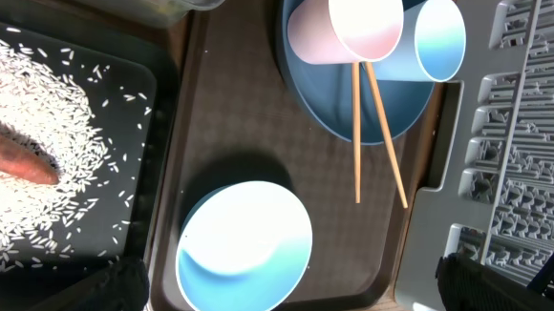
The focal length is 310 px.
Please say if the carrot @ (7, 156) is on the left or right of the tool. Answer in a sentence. With respect to the fingers, the carrot @ (7, 156) is located on the left.
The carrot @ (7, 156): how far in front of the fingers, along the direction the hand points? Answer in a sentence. Depth-wise, along the approach, the carrot @ (7, 156) lies in front of the fingers by 10.1 centimetres.
